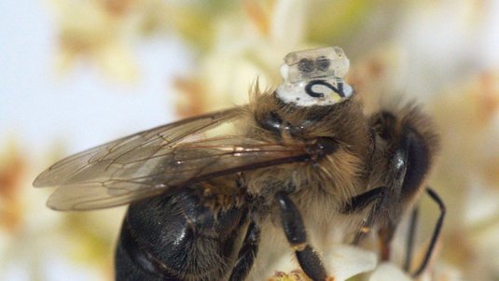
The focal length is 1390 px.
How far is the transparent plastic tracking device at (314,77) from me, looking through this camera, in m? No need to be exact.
The camera is 0.04 meters from the transparent plastic tracking device at (314,77).
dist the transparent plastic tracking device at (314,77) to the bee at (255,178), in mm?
4 millimeters
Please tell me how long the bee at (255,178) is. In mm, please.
Around 12 millimeters, longest side.
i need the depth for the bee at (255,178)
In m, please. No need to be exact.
Somewhere near 0.04 meters.
